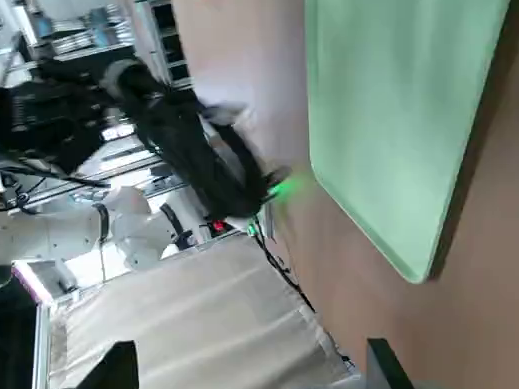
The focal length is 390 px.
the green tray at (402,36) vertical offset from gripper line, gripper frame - Up: 182 mm
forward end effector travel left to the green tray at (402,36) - 210 mm
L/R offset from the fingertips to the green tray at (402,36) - Right: 120 mm
